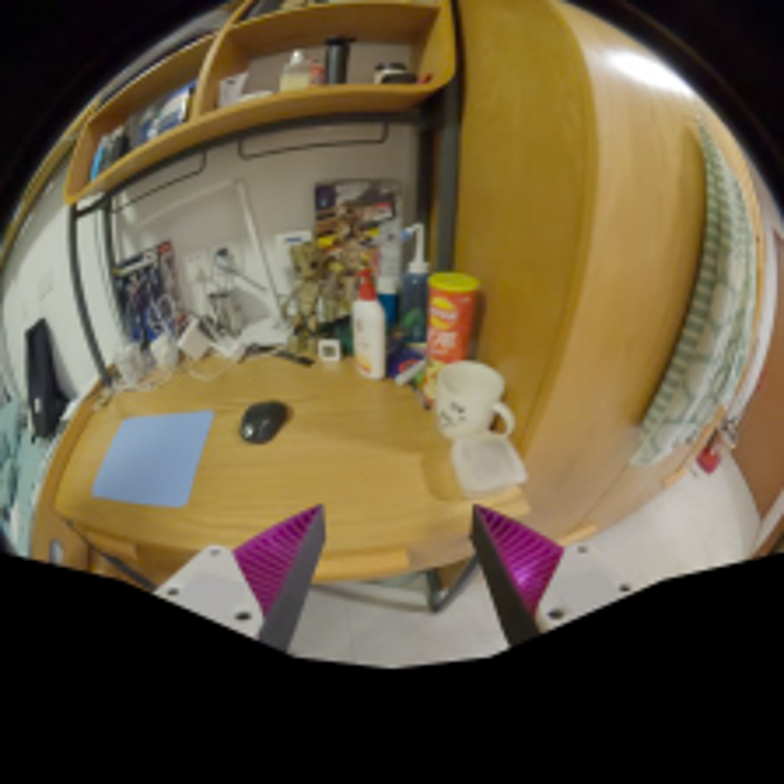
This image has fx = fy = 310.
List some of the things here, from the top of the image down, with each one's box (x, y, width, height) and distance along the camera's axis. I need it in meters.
1. white bottle with red cap: [354, 270, 31, 112]; 0.498 m
2. red chip canister: [424, 273, 56, 129]; 0.397 m
3. small white cube: [318, 340, 25, 20]; 0.620 m
4. white mug: [434, 360, 80, 81]; 0.395 m
5. white cable: [112, 368, 66, 24]; 0.602 m
6. black computer mouse: [242, 402, 48, 42]; 0.445 m
7. blue mouse pad: [91, 413, 123, 95]; 0.398 m

